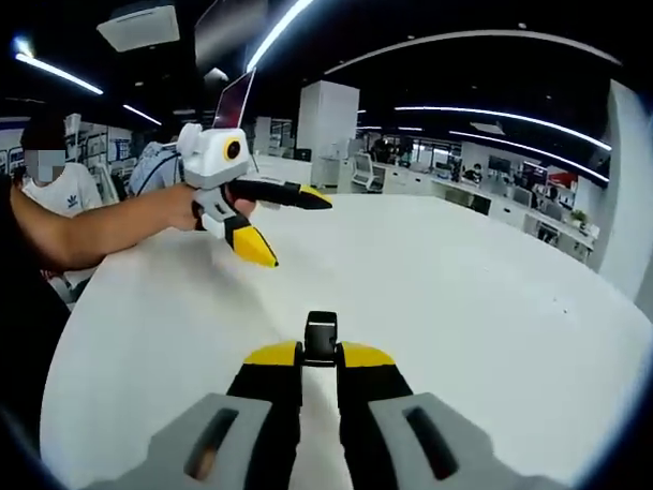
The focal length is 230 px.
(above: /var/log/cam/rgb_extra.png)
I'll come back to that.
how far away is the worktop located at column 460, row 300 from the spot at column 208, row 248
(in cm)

35 centimetres

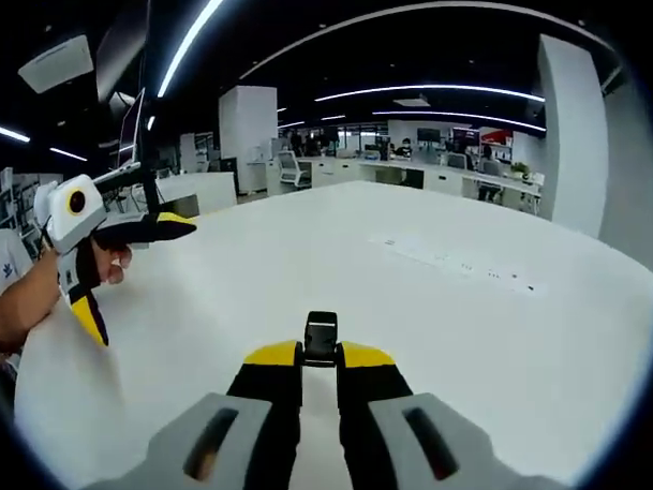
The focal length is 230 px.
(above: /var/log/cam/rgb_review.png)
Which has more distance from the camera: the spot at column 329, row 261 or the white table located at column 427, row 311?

The spot at column 329, row 261

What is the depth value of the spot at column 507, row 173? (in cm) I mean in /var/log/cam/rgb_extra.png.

337 centimetres

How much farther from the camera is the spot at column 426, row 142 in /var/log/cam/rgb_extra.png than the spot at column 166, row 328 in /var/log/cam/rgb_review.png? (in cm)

454 centimetres

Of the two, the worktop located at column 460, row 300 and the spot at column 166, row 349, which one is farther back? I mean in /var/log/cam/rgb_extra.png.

The worktop located at column 460, row 300

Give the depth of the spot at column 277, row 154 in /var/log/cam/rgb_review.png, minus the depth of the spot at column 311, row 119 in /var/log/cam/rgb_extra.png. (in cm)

-101 centimetres

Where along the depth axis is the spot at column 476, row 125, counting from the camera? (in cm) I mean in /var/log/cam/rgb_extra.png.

378 centimetres

